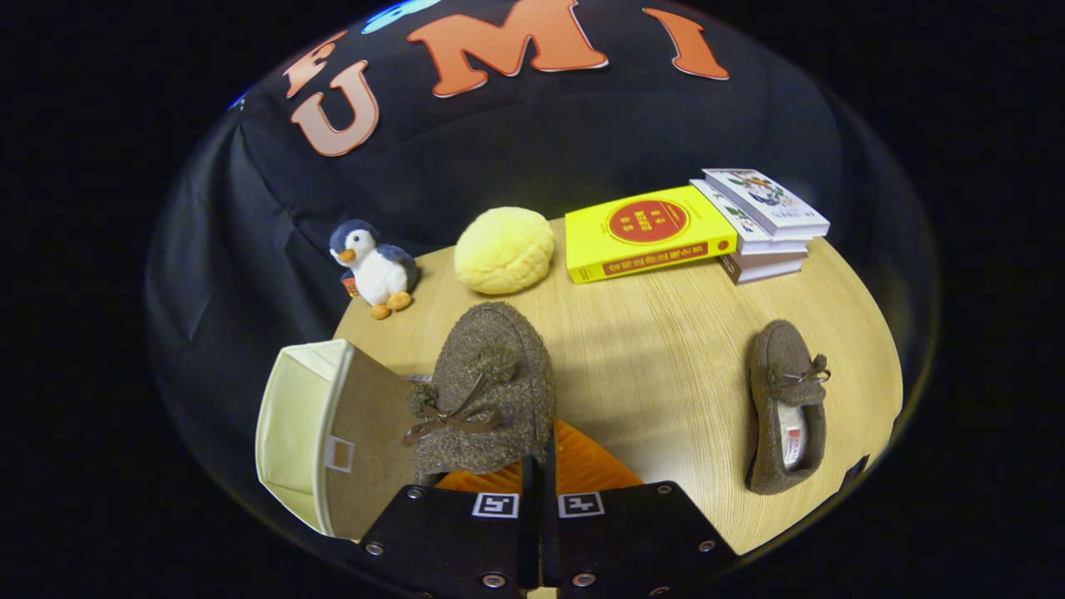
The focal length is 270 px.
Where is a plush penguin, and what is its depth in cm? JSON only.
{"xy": [374, 266], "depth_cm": 46.1}
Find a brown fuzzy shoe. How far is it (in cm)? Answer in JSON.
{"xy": [487, 391], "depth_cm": 12.9}
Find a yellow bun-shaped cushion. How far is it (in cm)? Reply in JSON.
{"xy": [503, 249], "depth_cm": 38.3}
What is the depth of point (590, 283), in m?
0.417
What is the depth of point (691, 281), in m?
0.361
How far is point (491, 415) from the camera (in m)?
0.116
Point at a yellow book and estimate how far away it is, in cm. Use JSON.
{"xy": [649, 233], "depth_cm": 38.5}
